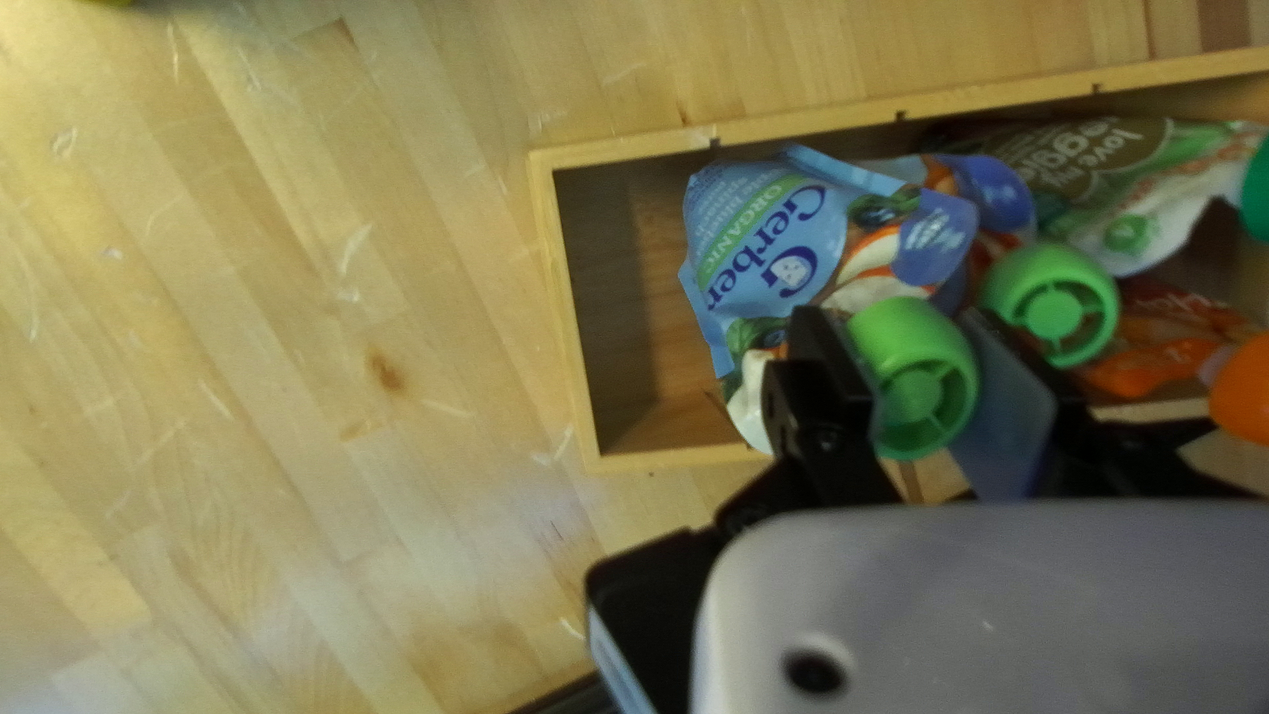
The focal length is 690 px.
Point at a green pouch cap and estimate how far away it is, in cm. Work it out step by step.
Location: (913, 377)
Edge pixels: (899, 296), (936, 450)
Span in the image = √((936 − 899)² + (450 − 296)²) = 158 px
Actual span ≈ 3.4 cm
Depth = focal length × actual span / span in the image = 690 × 3.4 / 158 = 14.8 cm
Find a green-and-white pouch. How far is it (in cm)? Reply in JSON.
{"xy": [1136, 198], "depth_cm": 20.7}
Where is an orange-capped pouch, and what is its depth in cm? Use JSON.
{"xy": [1163, 346], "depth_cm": 21.5}
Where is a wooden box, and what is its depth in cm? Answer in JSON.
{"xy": [571, 331], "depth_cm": 26.2}
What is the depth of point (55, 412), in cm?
28.8
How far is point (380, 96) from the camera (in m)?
0.278
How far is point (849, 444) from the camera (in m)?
0.122
